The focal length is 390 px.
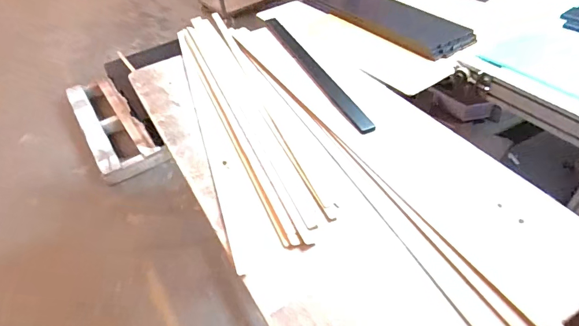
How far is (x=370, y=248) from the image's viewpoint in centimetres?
73.1

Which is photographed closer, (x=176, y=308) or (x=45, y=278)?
(x=176, y=308)

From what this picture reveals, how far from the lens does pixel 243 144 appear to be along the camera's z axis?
0.986m

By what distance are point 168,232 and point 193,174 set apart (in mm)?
1142

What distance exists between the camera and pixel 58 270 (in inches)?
74.05

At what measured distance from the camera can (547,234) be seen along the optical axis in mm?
728

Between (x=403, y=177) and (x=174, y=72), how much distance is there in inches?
32.59

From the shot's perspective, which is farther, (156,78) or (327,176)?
(156,78)

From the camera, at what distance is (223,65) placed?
1304 millimetres

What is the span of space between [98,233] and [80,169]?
22.01 inches

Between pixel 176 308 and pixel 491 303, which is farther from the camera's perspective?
pixel 176 308

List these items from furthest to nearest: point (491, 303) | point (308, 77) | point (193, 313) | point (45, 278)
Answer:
point (45, 278) → point (193, 313) → point (308, 77) → point (491, 303)

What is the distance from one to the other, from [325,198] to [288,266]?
0.178 meters

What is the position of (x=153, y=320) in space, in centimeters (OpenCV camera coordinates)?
(-54.6, 63.4, 157.2)

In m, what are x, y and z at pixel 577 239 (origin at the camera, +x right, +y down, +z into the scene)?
(0.519, 0.138, 0.703)

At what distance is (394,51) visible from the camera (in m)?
1.407

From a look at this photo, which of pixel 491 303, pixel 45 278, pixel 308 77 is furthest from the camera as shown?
pixel 45 278

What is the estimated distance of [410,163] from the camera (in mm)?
902

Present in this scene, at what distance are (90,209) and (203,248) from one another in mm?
787

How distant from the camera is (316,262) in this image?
0.721m

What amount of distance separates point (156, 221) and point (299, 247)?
4.802 feet

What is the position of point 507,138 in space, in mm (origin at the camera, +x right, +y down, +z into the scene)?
(1140, -128, 2040)

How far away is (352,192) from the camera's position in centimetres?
83.5
